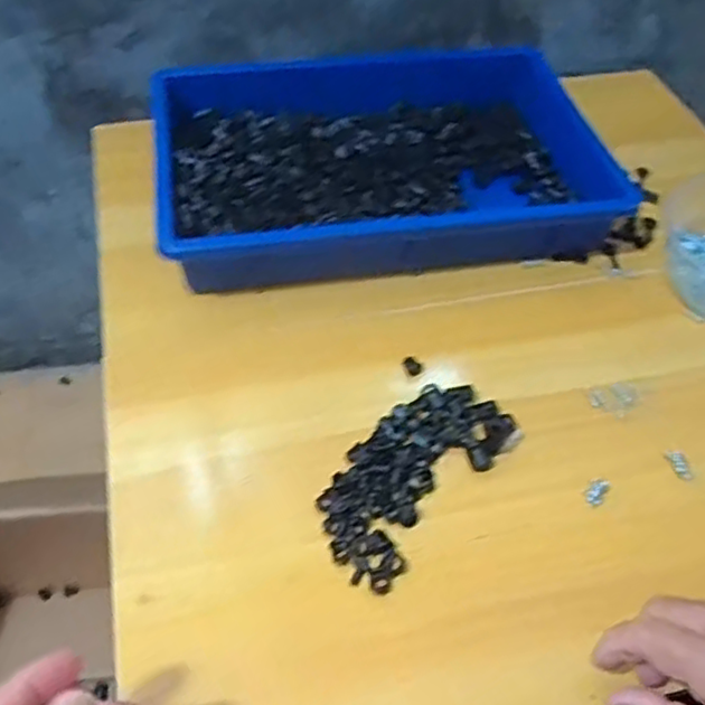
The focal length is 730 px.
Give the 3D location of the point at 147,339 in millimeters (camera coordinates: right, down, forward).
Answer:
(-147, -9, 524)

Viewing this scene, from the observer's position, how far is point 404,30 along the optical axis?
843 mm

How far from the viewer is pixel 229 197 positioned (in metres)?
0.572

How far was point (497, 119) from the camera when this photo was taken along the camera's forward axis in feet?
2.274

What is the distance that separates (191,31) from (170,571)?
62.3 centimetres

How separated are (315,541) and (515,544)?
4.75 inches

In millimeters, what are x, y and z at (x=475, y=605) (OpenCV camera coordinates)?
(69, 143, 411)

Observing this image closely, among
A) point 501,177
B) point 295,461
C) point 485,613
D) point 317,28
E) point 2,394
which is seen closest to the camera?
point 485,613

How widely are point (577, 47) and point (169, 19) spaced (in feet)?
1.540

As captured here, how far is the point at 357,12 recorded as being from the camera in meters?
0.827

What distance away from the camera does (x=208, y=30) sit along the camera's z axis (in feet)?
2.652

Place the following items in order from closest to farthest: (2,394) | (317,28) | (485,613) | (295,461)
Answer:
(485,613)
(295,461)
(317,28)
(2,394)

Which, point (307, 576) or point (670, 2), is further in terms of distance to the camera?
point (670, 2)

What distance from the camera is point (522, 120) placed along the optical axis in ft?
2.246

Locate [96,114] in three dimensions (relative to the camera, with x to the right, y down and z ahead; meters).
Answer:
(-0.299, -0.278, 0.855)

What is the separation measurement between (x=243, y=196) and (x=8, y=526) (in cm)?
52.3

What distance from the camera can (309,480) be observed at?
0.452 meters

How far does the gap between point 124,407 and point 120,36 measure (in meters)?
0.497

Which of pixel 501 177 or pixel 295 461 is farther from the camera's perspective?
pixel 501 177

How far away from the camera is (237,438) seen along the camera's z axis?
471 millimetres

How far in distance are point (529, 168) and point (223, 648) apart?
0.486 meters

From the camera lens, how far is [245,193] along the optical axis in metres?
0.573

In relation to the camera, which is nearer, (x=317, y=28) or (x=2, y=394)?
(x=317, y=28)
